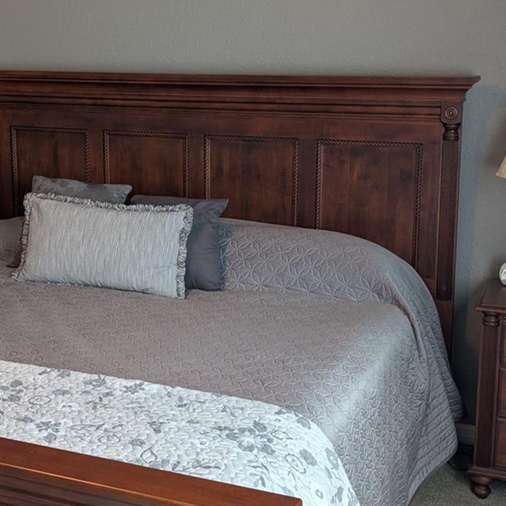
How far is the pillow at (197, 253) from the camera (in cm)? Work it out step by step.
Endpoints: (129, 202), (228, 202)
Physical size ≈ 33.6 cm
Size in the image = 228 - 129 = 99 px
Focal length ≈ 880 px
Depth = focal length × physical size / size in the image = 880 × 33.6 / 99 = 298.7 cm
